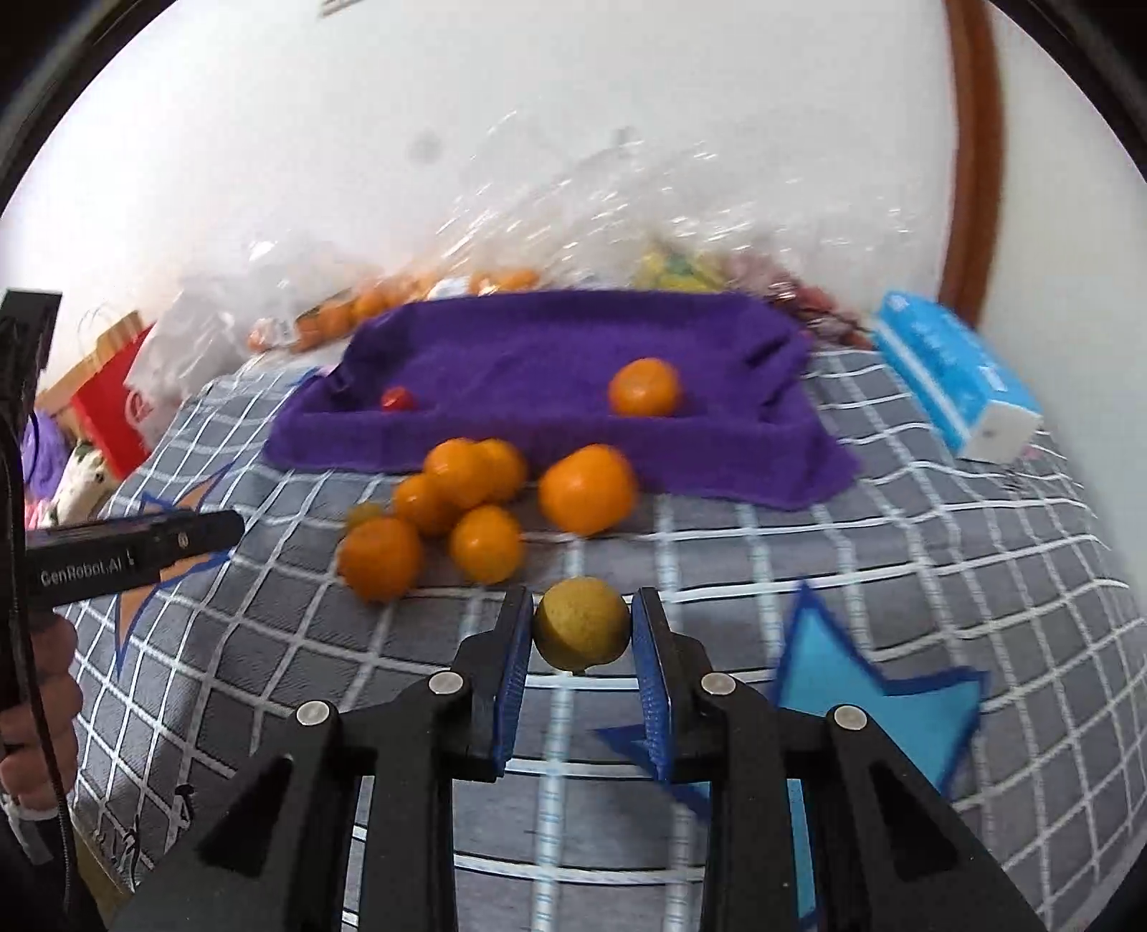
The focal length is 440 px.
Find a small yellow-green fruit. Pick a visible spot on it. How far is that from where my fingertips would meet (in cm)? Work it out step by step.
Where the fingertips would meet: at (585, 610), depth ~ 12.9 cm
Small yellow-green fruit: at (581, 622), depth ~ 11.1 cm
Ahead = object depth - fingertip depth = 11.1 - 12.9 = -1.8 cm
Right of the fingertips ~ -0.1 cm
Down from the fingertips ~ -0.2 cm
Distance = sqrt(ahead**2 + right**2 + down**2) = sqrt((-1.8)**2 + (-0.1)**2 + (-0.2)**2) = 1.8 cm
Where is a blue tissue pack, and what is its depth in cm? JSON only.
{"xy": [953, 379], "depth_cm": 22.3}
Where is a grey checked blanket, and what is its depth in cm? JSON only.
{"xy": [895, 538], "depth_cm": 18.1}
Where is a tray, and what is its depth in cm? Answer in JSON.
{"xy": [544, 344], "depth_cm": 36.1}
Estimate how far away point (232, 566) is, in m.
0.20
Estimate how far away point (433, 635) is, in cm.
17.6
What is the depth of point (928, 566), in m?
0.17
